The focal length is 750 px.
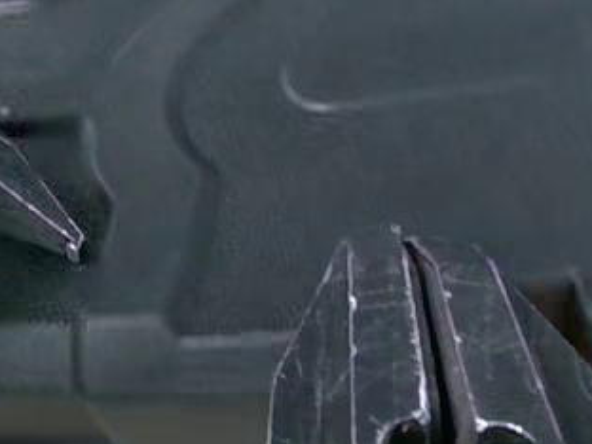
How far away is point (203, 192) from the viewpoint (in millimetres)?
139

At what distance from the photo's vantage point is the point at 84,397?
123 mm

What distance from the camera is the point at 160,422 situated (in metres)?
0.122

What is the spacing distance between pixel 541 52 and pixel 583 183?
35mm

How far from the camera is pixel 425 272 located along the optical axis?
0.094m

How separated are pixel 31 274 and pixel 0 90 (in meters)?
0.051

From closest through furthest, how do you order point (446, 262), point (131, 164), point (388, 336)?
point (388, 336), point (446, 262), point (131, 164)

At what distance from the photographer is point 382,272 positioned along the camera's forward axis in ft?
0.292

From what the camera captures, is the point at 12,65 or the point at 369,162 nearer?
the point at 369,162

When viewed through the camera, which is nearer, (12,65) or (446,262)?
(446,262)

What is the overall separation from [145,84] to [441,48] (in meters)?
0.063

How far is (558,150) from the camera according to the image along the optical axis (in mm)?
124

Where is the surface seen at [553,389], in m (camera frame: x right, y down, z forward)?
(0.023, 0.015, 0.066)

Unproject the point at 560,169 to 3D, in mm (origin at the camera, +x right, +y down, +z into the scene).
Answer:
(44, -9, 122)

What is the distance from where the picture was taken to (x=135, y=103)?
16.0cm

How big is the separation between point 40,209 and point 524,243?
0.081 meters

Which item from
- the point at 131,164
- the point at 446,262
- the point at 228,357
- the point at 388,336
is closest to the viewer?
the point at 388,336

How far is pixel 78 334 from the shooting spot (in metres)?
0.124

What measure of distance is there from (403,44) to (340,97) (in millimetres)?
19

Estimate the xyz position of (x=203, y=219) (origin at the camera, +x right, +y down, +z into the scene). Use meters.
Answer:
(-0.016, 0.000, 0.134)

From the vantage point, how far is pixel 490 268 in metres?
0.093

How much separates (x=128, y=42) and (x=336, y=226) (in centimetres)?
7.2

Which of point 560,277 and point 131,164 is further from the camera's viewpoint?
point 131,164
